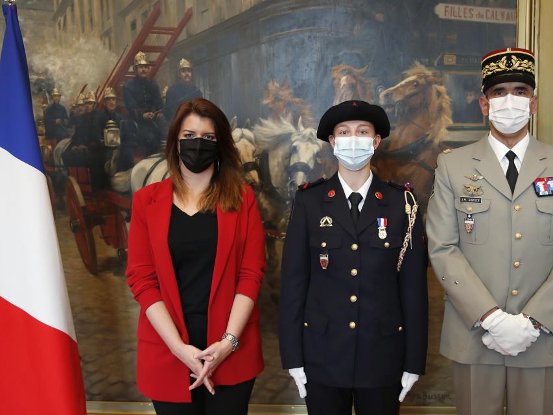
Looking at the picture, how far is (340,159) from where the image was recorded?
2047 mm

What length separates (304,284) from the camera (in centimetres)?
204

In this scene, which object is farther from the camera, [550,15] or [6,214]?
[550,15]

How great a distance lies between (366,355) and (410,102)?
1.79 m

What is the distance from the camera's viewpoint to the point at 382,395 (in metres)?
1.96

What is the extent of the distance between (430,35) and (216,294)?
7.20 feet

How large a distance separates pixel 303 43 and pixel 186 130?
130cm

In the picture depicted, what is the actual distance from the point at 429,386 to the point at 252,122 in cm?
220

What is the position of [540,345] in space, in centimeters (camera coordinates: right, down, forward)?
(118, 62, 203)

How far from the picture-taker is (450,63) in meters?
2.97

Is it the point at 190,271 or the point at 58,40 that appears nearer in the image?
the point at 190,271

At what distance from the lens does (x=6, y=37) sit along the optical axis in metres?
2.40

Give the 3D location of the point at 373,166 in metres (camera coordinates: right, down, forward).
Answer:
(0.66, -0.28, 3.05)

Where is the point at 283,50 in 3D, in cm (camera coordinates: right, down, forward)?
(5, -106, 301)

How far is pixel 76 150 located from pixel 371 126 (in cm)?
213

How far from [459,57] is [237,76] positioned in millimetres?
1476

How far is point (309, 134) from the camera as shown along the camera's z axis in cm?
305

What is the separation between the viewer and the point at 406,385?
1.97 m

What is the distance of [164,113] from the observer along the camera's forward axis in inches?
121

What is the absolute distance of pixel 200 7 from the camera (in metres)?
3.06

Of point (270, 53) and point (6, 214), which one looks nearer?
point (6, 214)
